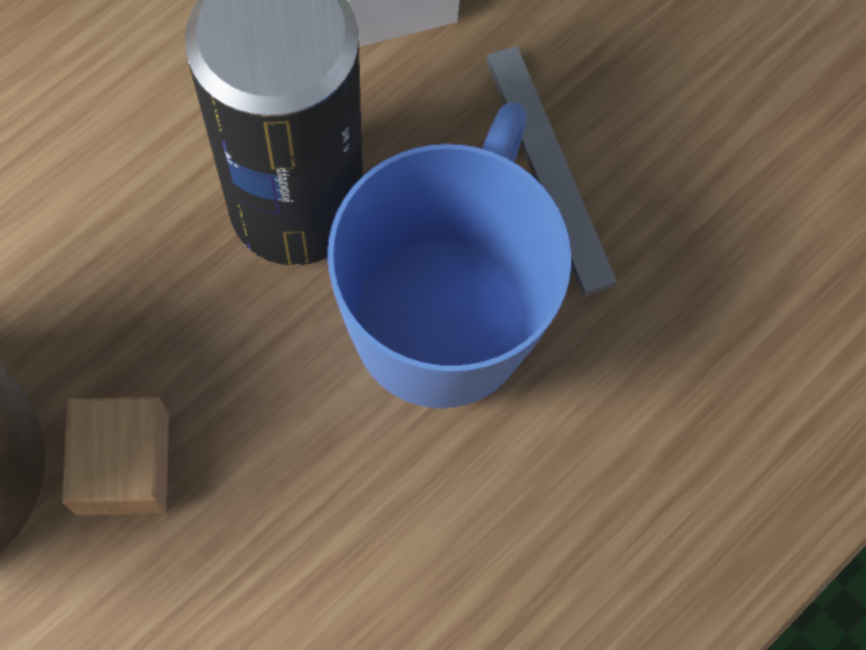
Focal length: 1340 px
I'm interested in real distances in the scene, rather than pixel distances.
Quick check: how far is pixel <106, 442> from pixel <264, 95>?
14.7 cm
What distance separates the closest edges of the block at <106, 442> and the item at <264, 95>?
7.0 cm
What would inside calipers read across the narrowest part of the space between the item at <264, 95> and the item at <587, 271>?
6.8 cm
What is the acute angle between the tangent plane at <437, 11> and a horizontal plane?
90°
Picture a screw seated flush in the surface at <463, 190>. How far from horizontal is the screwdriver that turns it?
6°
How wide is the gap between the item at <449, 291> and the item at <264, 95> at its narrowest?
0.7 cm
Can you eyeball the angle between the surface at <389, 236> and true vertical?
6°
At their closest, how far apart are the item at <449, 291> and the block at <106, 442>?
7.2 cm
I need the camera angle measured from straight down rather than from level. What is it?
19°
